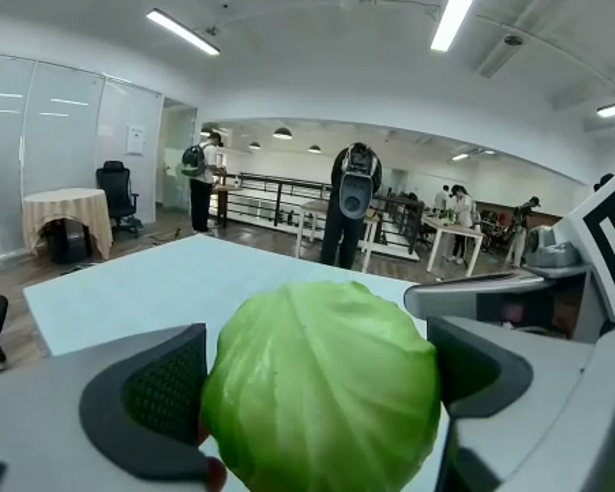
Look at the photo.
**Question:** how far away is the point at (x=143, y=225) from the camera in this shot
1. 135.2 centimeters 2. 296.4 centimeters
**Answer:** 2

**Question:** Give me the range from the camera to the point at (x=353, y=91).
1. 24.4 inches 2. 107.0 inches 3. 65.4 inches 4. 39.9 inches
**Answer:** 2

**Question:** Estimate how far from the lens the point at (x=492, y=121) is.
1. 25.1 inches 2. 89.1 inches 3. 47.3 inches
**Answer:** 2

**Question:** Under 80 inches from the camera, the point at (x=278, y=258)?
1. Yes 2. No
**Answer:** 1

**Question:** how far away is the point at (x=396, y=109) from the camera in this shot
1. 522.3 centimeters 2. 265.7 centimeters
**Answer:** 2

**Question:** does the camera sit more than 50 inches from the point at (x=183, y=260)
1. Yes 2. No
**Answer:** 2

